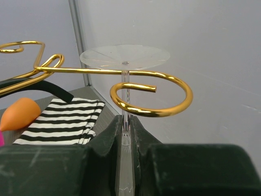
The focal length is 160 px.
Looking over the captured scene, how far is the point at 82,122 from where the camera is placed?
1.661 ft

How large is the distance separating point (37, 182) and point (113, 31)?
17.86 inches

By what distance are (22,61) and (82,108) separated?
32.0cm

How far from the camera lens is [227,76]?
203 millimetres

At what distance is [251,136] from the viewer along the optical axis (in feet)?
0.649

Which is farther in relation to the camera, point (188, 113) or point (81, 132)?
point (81, 132)

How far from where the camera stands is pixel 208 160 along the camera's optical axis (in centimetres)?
3.2

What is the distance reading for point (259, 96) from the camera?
17.8 centimetres

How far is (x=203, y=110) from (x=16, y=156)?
0.260 m

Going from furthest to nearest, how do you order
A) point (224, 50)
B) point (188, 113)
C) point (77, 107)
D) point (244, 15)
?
1. point (77, 107)
2. point (188, 113)
3. point (224, 50)
4. point (244, 15)

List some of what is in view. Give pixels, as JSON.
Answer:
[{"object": "rack", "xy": [94, 70]}]

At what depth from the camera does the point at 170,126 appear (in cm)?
34.1

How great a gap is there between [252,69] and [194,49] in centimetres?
8.1

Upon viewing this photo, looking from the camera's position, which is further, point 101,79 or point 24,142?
point 101,79

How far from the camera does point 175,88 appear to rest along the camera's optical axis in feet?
0.963

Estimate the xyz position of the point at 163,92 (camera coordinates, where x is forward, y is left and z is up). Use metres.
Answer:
(0.327, -0.071, 0.014)

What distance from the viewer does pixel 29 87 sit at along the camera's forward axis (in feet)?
0.441

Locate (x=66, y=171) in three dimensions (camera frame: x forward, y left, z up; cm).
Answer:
(3.1, 1.2, -1.4)
